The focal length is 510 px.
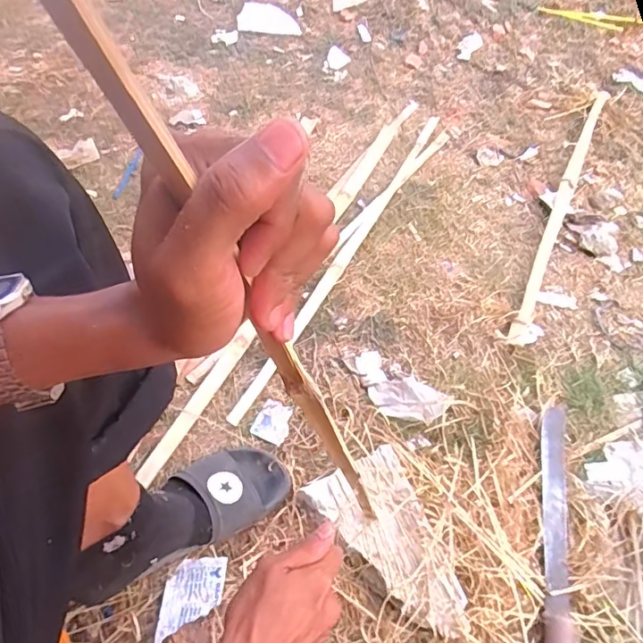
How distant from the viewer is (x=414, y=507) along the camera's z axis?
627 millimetres

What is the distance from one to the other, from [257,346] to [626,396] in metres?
0.588

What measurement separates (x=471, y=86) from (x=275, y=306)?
1.246m

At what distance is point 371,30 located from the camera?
1.332m

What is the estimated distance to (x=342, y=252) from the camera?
0.909 m

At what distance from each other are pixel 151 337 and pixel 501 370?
70.7cm

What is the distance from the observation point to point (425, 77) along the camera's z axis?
4.107ft

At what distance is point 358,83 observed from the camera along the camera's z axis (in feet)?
4.044

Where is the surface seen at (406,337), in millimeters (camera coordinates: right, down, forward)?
(141, 26, 846)

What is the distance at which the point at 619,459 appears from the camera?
75.0cm

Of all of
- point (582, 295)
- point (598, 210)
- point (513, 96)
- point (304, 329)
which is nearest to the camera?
point (304, 329)

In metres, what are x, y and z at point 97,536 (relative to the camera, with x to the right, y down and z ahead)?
(-0.210, 0.202, 0.481)

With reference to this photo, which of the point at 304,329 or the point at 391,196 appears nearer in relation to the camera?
the point at 304,329

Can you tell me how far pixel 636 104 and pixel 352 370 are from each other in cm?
98.0

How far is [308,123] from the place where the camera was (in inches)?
44.65

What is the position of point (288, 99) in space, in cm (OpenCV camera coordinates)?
(-7.6, -51.8, 119.6)

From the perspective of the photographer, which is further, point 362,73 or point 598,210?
point 362,73

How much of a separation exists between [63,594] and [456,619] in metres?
0.430

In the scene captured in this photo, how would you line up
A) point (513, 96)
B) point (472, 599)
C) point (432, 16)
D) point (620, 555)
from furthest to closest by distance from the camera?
point (432, 16)
point (513, 96)
point (620, 555)
point (472, 599)

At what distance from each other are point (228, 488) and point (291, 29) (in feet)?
3.921

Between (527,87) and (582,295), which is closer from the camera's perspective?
(582,295)

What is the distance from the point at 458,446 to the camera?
729 millimetres

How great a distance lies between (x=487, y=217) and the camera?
3.325 ft
